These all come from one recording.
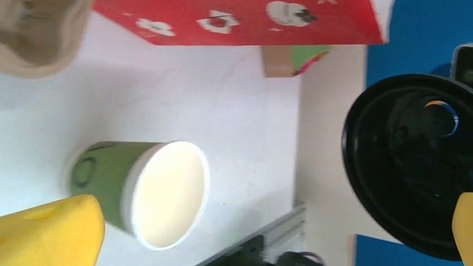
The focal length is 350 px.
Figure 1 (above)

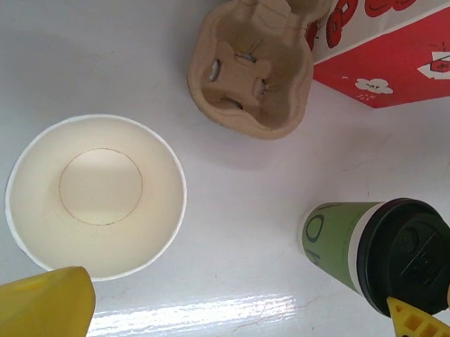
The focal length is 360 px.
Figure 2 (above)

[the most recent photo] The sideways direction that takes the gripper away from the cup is left.
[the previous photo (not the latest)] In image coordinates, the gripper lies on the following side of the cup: right.
